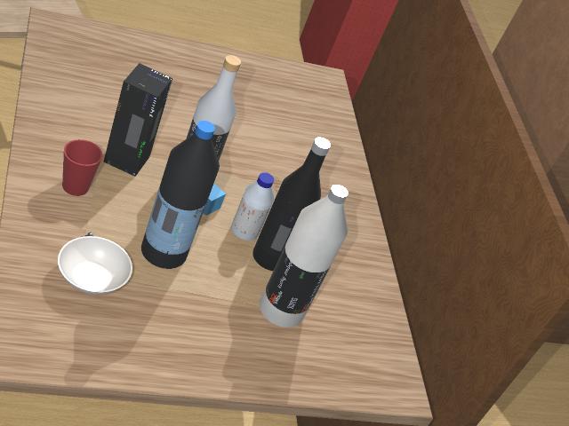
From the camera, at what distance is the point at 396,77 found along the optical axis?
2223 mm

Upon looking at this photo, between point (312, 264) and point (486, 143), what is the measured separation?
431 mm

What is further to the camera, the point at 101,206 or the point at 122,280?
the point at 101,206

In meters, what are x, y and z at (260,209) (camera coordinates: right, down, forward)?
(-0.045, -0.008, 1.790)

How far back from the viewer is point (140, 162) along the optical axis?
1865 millimetres

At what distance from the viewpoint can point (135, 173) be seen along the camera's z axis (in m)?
1.87

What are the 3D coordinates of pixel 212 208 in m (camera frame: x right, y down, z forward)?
(-0.142, -0.010, 1.860)

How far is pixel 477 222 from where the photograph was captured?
1.75m

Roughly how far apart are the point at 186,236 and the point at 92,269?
175 millimetres

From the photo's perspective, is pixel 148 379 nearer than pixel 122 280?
Yes

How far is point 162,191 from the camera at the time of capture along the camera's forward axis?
1.63 meters

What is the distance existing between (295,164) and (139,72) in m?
0.45

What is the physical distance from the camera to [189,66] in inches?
86.65

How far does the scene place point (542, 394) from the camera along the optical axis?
2.90 meters

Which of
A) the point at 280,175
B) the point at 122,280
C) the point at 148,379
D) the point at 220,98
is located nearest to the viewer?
the point at 148,379

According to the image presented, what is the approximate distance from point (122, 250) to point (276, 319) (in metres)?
0.30

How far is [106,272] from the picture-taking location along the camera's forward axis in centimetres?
167.2
